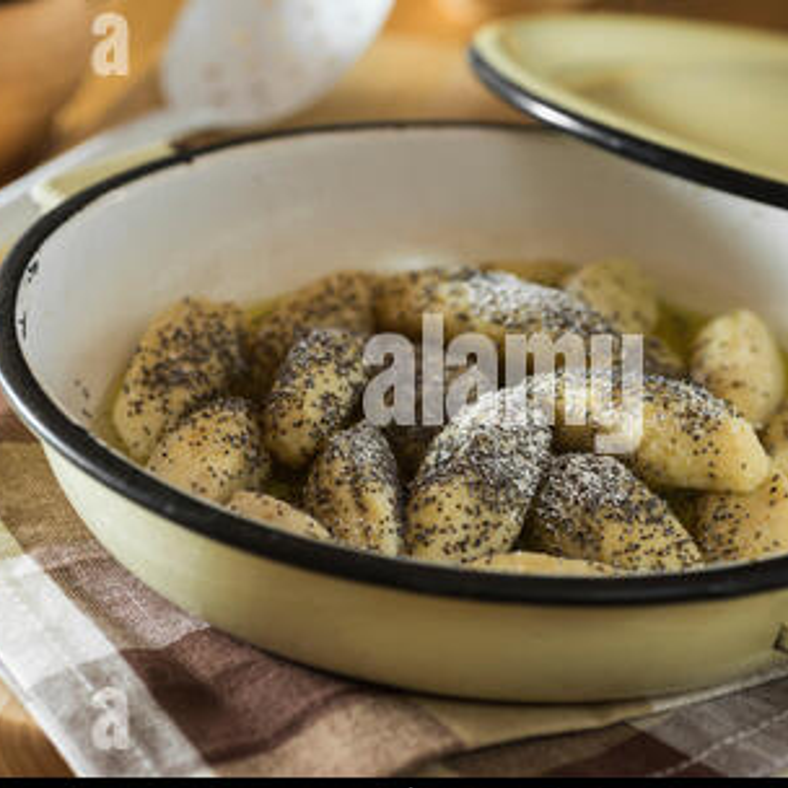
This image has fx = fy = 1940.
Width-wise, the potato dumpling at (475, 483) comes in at 2.6 centimeters.
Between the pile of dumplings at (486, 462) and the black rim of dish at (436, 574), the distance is 6.9 centimeters.
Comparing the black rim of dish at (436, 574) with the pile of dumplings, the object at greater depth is the pile of dumplings.
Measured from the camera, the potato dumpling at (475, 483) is 43.4 centimeters away.
